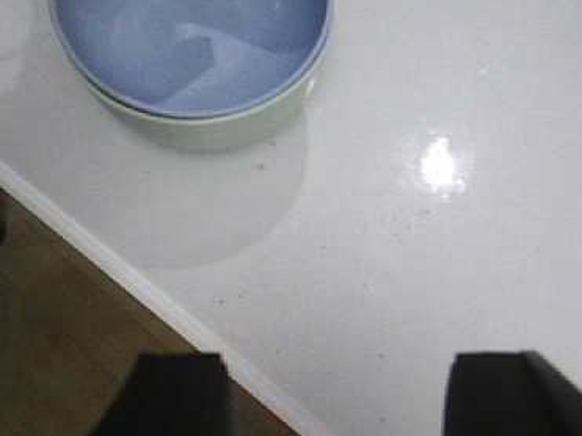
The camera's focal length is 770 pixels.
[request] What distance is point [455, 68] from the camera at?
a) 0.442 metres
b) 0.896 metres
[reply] a
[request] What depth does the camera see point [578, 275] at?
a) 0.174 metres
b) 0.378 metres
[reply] b
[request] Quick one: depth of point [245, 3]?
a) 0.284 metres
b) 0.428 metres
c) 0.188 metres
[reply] b
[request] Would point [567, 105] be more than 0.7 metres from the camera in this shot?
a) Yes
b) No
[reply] b
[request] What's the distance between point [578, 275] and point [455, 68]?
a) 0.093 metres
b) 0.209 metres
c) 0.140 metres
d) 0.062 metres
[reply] c
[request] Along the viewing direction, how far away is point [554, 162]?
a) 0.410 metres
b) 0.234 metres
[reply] a
